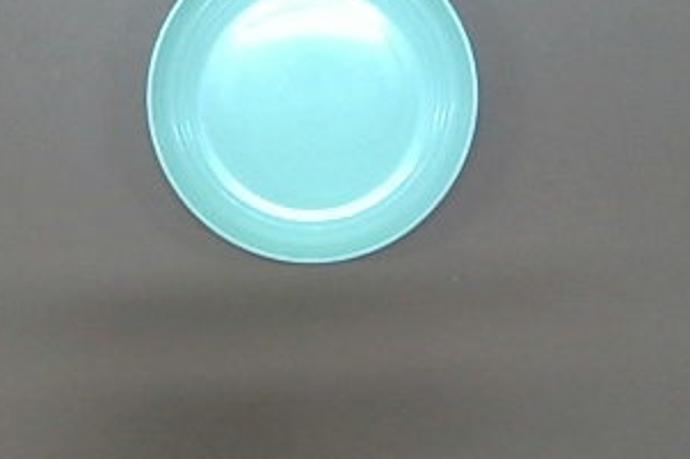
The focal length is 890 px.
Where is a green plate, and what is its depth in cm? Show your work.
Position in the image: (311, 94)
Edge pixels: (147, 97), (478, 97)
Apparent size = 478 − 147 = 331 px
Actual size ≈ 19.8 cm
Depth = focal length × actual size / apparent size = 890 × 19.8 / 331 = 53.2 cm
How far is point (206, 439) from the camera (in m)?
0.586
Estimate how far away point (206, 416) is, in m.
0.584
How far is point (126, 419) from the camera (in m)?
0.585
